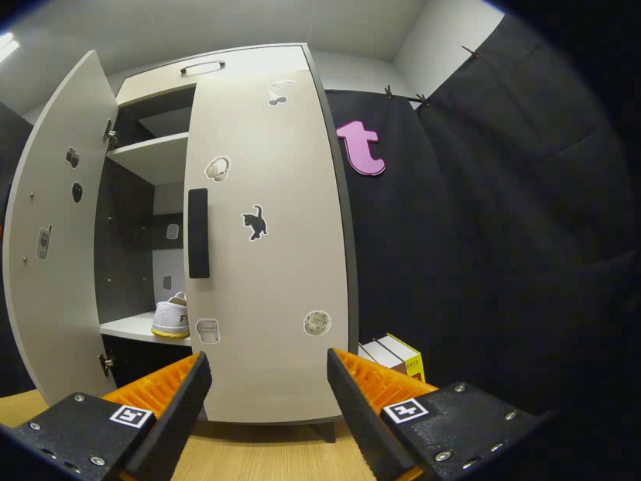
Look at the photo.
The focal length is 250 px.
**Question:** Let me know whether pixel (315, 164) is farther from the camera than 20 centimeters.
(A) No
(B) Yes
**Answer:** (B) Yes

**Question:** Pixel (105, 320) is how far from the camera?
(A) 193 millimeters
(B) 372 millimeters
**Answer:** (B) 372 millimeters

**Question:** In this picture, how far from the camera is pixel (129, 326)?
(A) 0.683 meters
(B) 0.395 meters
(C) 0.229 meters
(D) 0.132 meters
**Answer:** (B) 0.395 meters

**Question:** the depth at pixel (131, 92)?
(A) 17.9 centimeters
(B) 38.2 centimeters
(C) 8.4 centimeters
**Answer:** (B) 38.2 centimeters

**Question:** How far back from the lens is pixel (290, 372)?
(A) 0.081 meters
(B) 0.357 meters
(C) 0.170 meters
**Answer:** (B) 0.357 meters

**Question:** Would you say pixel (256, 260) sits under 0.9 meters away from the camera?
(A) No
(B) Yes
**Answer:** (B) Yes

